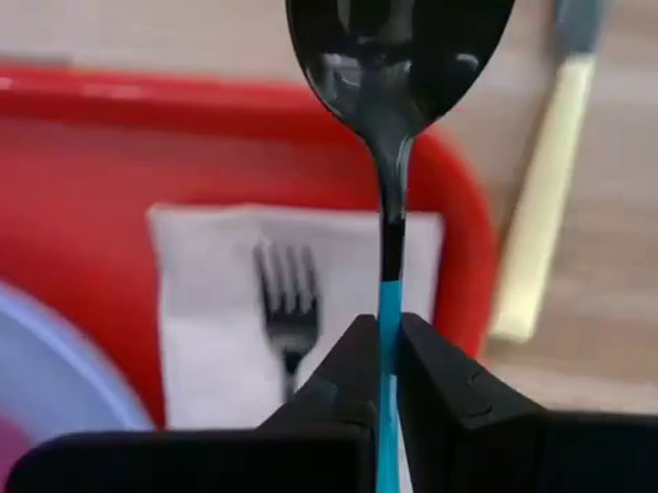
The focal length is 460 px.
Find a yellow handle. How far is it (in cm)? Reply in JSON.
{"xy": [529, 250], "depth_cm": 18.3}
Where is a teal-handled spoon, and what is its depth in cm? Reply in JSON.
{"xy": [392, 53], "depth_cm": 8.8}
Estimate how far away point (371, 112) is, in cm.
9.2
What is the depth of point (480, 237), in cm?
17.3
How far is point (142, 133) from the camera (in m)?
0.198
